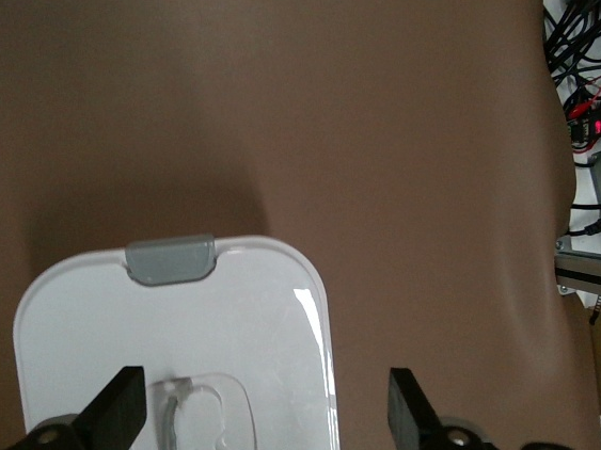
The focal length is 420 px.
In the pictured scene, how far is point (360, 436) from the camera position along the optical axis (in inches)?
20.25

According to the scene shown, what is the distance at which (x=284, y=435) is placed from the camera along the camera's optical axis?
1.122ft

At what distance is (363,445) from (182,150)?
421 millimetres

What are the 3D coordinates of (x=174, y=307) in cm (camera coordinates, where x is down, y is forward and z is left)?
(6.2, 30.8, 9.5)

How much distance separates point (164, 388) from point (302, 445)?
127 millimetres

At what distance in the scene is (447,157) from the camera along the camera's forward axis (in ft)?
1.70

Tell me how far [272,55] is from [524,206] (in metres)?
0.37

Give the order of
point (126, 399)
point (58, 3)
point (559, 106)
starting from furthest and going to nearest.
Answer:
point (559, 106) → point (58, 3) → point (126, 399)

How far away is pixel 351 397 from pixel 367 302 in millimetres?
121

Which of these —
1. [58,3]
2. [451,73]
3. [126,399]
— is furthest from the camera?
[451,73]

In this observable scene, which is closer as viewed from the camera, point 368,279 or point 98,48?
point 98,48

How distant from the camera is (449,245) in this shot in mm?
525

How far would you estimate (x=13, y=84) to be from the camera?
412 millimetres

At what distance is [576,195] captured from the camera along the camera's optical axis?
0.56 m

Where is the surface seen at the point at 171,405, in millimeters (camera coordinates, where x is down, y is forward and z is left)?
(140, 313, 100)

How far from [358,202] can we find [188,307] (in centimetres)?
25.7

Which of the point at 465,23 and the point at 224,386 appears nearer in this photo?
the point at 224,386

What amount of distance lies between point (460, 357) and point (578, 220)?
24.8 centimetres

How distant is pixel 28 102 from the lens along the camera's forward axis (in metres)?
0.42

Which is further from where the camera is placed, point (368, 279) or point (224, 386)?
point (368, 279)

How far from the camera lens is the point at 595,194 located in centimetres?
56.5

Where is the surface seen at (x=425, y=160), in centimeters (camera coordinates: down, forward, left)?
(-7.9, 51.2, -15.3)

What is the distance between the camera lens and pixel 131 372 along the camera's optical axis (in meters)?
0.14
